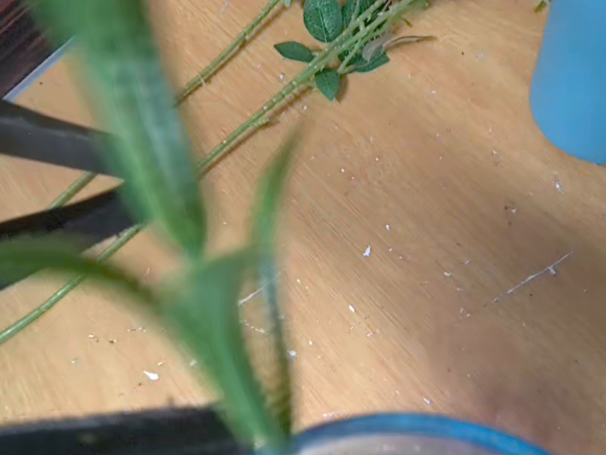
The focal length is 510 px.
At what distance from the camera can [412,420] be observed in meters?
0.090

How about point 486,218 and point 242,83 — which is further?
point 242,83

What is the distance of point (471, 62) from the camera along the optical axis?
0.379 meters

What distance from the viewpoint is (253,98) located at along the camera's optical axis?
0.420 meters

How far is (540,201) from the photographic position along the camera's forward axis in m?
0.319

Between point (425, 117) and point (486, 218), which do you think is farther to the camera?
point (425, 117)

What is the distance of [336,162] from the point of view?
373 mm

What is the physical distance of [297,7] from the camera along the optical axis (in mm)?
449

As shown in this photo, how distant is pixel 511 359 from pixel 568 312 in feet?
0.137

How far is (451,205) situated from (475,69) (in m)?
0.104

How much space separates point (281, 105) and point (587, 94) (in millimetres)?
215

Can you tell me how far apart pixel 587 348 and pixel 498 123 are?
15.1 cm

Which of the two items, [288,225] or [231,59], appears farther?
[231,59]

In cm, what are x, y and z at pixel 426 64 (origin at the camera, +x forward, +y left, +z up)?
(38.9, -9.3, 11.2)

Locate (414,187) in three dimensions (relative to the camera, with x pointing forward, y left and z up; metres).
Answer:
(0.348, -0.077, 0.024)

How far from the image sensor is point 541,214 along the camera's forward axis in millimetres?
316

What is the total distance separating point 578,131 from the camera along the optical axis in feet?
1.009
